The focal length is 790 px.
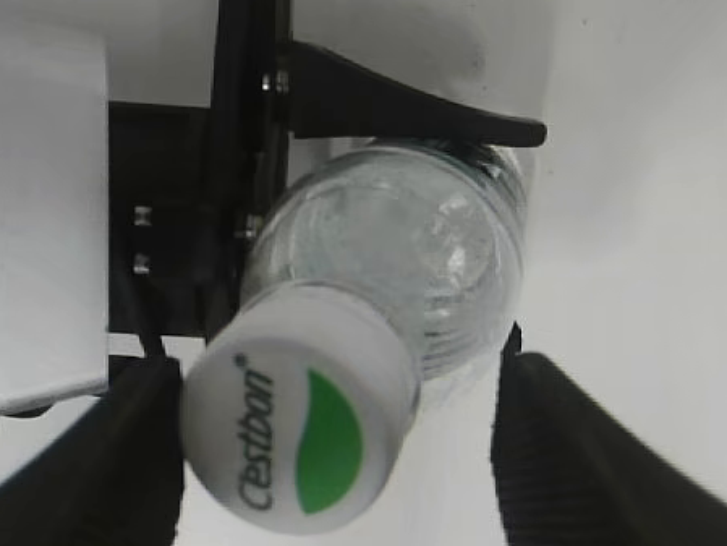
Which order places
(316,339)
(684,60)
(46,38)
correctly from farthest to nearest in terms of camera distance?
(684,60) → (46,38) → (316,339)

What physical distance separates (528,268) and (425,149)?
0.11 m

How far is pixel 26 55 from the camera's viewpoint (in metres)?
0.13

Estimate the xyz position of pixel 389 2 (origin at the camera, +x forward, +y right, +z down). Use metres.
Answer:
(0.255, 0.008, -0.087)

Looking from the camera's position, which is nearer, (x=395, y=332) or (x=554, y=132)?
(x=395, y=332)

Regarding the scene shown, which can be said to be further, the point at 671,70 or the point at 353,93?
the point at 671,70

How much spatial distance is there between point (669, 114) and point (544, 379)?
0.17m

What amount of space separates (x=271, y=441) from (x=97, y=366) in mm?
56

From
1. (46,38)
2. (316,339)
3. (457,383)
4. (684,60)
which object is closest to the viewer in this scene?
(316,339)

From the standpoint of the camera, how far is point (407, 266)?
0.15m

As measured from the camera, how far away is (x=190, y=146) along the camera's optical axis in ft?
0.62

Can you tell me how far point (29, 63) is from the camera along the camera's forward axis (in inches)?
5.02

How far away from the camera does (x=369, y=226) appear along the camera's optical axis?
0.495 feet

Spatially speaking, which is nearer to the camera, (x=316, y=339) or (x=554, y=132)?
(x=316, y=339)

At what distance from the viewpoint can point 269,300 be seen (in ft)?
0.35

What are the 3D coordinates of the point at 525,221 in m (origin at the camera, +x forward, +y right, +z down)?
(0.265, 0.054, -0.017)

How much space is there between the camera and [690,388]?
10.56 inches

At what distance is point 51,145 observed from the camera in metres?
0.13

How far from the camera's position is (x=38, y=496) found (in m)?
0.08

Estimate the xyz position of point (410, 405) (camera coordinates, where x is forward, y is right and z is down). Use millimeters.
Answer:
(108, 6, 18)

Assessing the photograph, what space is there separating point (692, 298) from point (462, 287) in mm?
137

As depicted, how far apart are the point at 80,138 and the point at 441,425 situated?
0.20m

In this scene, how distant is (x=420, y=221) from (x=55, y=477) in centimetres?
8.8
